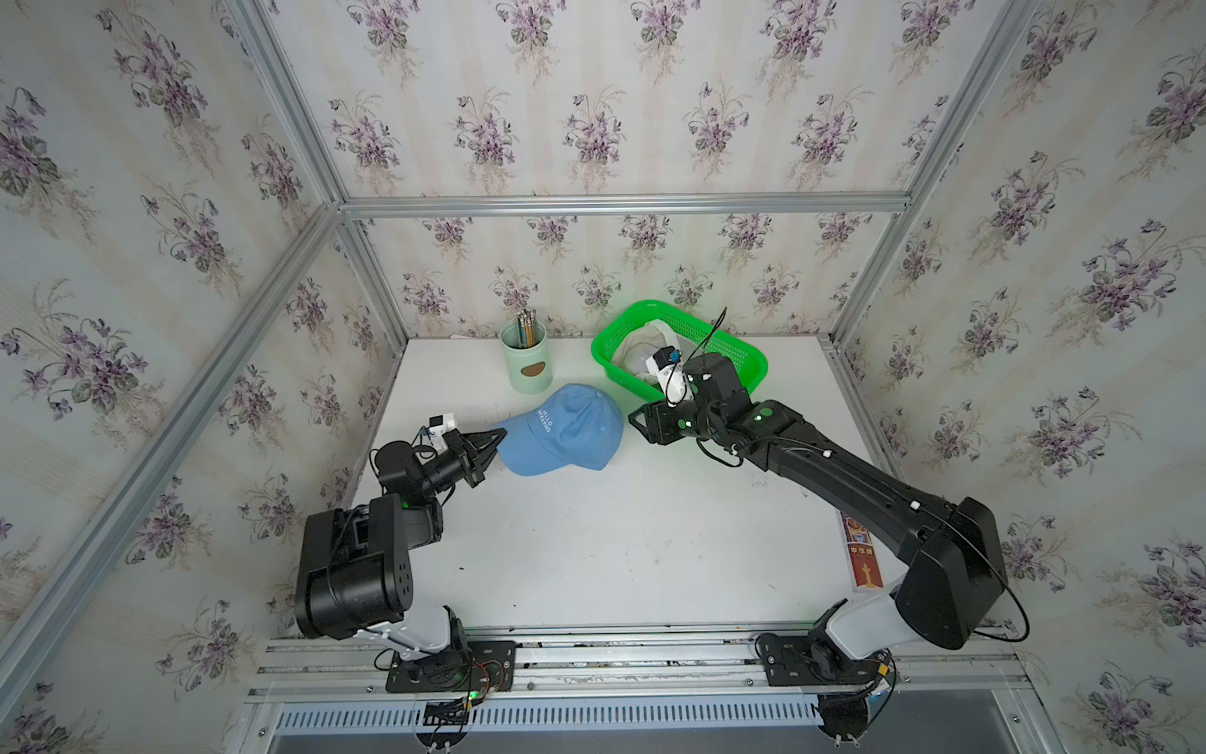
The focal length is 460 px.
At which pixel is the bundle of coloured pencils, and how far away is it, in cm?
(526, 320), 102.5 cm
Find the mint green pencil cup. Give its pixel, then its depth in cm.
(531, 369), 103.4 cm
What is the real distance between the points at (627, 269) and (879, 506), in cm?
78.7
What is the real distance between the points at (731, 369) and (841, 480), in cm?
19.1
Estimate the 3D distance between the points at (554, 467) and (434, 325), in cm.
60.8
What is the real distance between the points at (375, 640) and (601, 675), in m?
0.390
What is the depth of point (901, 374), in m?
1.053
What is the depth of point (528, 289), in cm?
116.4
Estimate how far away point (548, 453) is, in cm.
84.3
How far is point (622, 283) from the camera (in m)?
1.148
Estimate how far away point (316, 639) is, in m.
0.441
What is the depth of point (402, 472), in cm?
67.6
